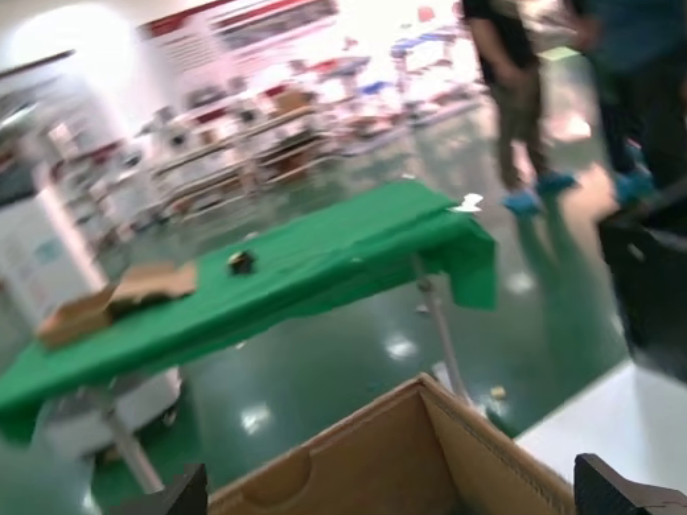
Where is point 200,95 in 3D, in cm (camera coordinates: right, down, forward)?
(-167.5, -189.5, 604.8)

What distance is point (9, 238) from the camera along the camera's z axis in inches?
78.53

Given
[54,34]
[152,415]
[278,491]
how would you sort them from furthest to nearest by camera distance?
[54,34] → [152,415] → [278,491]

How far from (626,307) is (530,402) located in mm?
1222

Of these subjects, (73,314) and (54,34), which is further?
(54,34)

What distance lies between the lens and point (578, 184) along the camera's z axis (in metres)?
3.075

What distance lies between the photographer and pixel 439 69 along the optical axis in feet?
21.968

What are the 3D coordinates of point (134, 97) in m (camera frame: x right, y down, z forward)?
(-2.366, -1.816, 5.838)

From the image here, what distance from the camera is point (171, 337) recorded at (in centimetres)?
111.8

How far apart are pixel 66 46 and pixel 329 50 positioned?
2927 millimetres

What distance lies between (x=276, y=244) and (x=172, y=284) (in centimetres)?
29.4

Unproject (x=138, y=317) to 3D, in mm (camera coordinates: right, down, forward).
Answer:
(-506, 148, 1285)

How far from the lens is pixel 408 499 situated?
371 mm

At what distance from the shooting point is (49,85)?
554.3 centimetres

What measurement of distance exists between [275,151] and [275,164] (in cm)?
16.5

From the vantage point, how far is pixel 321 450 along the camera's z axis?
338mm

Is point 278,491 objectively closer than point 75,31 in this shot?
Yes

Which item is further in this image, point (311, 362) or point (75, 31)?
point (75, 31)

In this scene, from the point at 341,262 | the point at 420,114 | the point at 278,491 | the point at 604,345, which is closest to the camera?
the point at 278,491

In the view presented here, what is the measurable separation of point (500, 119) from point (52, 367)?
244.6cm

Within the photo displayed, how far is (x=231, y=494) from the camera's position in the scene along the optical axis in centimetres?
32.4

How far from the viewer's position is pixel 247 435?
6.353 feet

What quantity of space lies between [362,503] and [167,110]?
6287mm
